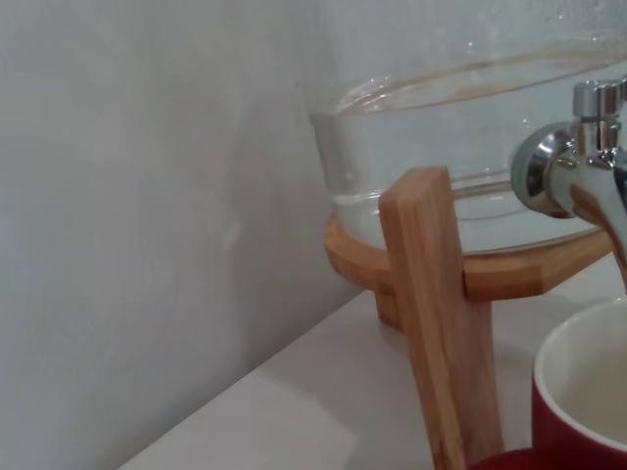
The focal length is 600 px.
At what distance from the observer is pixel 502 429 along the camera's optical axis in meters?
0.290

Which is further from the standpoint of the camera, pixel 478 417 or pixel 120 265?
pixel 120 265

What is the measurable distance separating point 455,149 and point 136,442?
249mm

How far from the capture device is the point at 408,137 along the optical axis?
9.29 inches

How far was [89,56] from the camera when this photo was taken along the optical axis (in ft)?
0.973

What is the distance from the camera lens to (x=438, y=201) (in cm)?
20.7

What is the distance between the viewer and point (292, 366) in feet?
1.249

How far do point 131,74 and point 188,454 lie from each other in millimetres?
205

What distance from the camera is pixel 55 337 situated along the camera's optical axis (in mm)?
307

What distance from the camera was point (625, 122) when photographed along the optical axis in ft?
0.652

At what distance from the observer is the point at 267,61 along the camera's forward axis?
0.380 m

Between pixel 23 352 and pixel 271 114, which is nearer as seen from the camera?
pixel 23 352

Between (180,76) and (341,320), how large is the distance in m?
0.196

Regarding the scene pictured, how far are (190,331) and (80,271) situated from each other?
0.270 feet

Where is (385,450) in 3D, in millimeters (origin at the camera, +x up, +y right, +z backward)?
(-105, 38, -294)

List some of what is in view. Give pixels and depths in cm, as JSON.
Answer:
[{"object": "stand", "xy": [435, 305], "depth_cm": 20.4}]

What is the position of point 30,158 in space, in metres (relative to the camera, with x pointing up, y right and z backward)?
(0.038, -0.130, -0.284)
